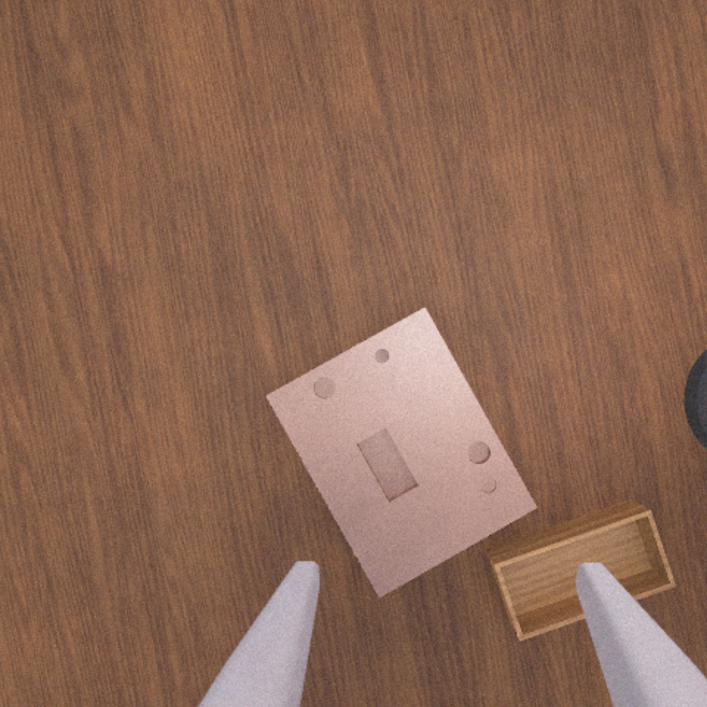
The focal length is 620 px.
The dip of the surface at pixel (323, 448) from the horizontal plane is 0 deg.
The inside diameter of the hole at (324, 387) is 1.4 centimeters.
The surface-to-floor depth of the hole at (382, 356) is 1.1 centimeters.
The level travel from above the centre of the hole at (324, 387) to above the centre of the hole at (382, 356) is 4.2 centimeters.
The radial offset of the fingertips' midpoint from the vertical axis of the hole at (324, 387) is 6.2 centimeters.
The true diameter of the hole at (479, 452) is 1.5 centimeters.
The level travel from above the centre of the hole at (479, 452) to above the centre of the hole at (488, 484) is 2.2 centimeters.
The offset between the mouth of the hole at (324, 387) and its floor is 0.5 centimeters.
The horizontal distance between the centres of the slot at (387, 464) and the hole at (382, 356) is 6.9 centimeters.
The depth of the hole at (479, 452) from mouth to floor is 0.7 centimeters.
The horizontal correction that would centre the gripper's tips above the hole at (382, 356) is 5.5 centimeters.
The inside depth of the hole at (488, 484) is 0.3 centimeters.
